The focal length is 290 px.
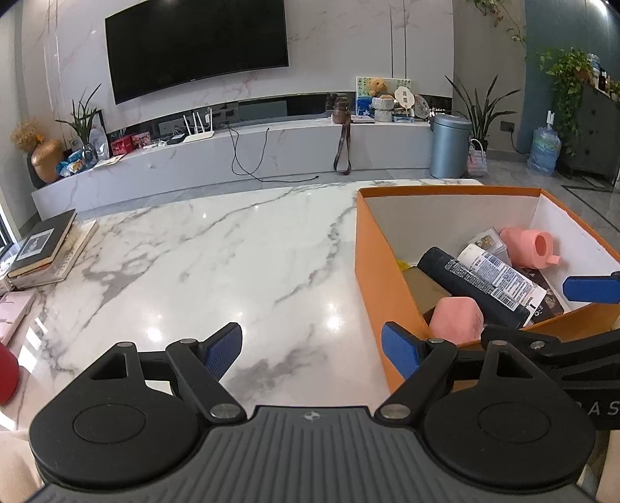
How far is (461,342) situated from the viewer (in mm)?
210

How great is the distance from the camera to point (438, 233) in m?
0.35

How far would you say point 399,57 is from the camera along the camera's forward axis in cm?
153.6

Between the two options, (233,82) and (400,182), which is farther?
(233,82)

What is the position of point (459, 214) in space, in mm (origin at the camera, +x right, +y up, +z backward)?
(190, 57, -335)

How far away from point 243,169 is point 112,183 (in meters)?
0.96

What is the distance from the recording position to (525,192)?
0.32 metres

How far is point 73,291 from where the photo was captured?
369 mm

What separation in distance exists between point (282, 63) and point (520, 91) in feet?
6.37

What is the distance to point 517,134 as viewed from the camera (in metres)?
1.88

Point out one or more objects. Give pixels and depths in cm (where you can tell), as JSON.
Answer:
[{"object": "bare marble worktop", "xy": [233, 263], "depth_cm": 40.6}, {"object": "TV wall", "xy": [198, 50], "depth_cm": 133.2}, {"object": "orange box", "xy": [372, 271]}]

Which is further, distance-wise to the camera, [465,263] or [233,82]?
[233,82]

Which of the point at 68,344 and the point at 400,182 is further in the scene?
the point at 400,182

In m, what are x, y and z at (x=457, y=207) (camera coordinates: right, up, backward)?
(0.183, 0.065, -0.328)

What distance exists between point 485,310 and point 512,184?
1936mm

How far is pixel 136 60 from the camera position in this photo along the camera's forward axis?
1278 millimetres

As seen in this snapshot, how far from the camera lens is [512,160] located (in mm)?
2018

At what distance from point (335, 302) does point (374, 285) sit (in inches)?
3.12
